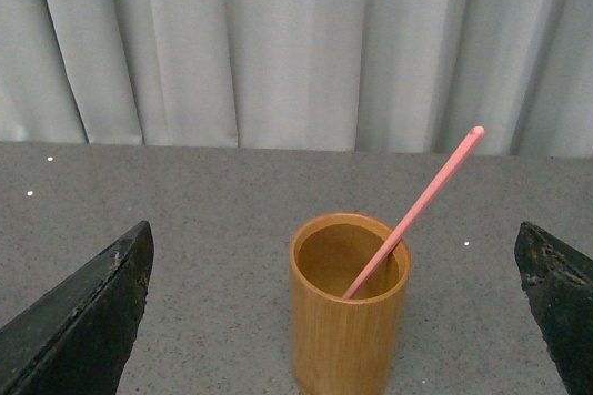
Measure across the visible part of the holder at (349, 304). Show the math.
Real size ~ 7.4 cm
Edge pixels: (291, 304), (403, 304)
Size in pixels = 403 - 291 = 112 px
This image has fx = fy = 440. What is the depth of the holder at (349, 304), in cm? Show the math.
Distance from the camera = focal length * real size / size in pixels = 440 * 7.4 / 112 = 29.1 cm
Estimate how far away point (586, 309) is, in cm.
7.9
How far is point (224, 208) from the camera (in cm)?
53.2
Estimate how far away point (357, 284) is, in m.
0.32
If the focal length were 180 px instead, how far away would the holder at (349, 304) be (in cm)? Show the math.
Distance from the camera = focal length * real size / size in pixels = 180 * 7.4 / 112 = 11.9 cm
